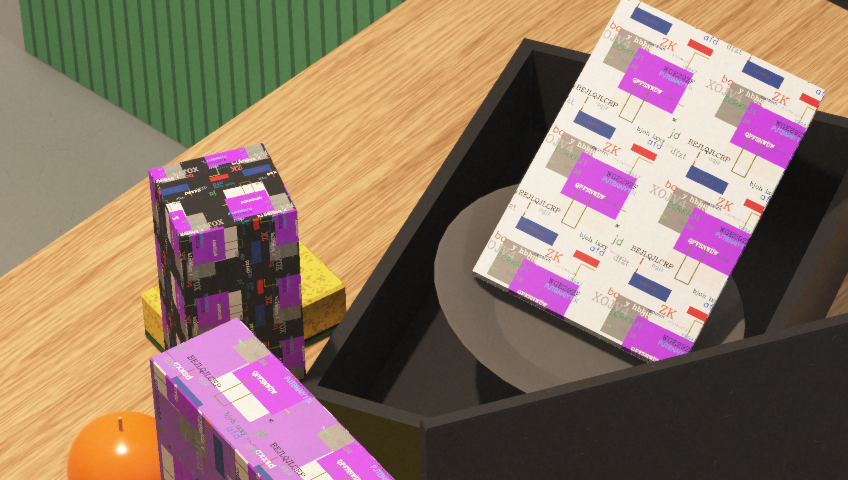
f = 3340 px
Measured from the camera, pixel 236,143 is 2.35 metres away.
The book @ 649,183 is at a depth of 2.12 metres.
Looking at pixel 573,78 and pixel 291,229, the camera sits closer to pixel 291,229.
The camera depth at pixel 792,82 is 2.14 metres.
Between pixel 582,169 and pixel 212,363, the one lying at greater depth is pixel 582,169.
Seen from the camera, pixel 582,229 lies at a depth of 2.12 metres.
